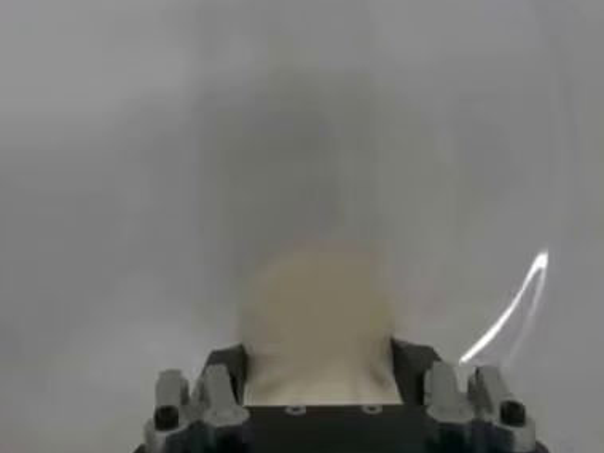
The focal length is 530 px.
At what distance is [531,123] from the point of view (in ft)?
0.885

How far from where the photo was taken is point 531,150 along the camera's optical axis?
27.1cm

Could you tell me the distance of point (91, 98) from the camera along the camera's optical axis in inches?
8.84

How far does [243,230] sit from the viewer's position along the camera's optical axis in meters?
0.242

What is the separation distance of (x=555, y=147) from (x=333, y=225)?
0.416 feet

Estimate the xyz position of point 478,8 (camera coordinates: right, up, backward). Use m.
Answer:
(0.086, 0.106, -0.257)

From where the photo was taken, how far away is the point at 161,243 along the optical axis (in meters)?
0.233

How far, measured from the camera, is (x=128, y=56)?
0.228 m

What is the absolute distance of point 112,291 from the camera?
0.228m

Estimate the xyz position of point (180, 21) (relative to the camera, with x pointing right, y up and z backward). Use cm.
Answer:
(-5.4, 9.0, -23.2)

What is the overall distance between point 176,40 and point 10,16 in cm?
6.7

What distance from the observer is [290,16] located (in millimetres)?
243

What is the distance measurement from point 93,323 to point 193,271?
4.8 cm

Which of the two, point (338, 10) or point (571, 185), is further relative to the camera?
point (571, 185)

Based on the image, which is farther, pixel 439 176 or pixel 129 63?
pixel 439 176

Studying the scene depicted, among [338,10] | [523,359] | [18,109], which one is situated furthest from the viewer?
[523,359]

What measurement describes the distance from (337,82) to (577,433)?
0.749 ft

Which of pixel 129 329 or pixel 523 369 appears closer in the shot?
pixel 129 329

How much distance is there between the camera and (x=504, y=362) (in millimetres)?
273

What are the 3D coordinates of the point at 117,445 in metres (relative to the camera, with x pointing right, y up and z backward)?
(-0.082, -0.097, -0.228)

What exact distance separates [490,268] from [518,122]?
7.6 cm

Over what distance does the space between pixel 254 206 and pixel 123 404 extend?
10.6cm

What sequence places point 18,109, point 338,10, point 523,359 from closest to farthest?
point 18,109 → point 338,10 → point 523,359
